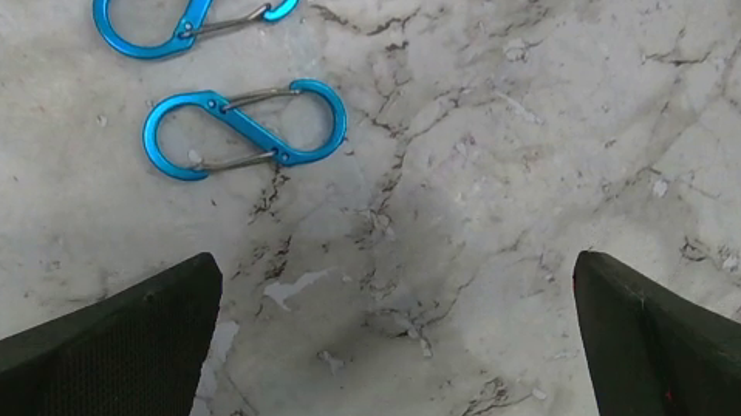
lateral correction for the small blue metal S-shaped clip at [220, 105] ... Left.
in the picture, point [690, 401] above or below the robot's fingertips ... Below.
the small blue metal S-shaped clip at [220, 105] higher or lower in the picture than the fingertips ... Higher.
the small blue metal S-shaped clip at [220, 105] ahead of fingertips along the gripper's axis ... 4 centimeters.
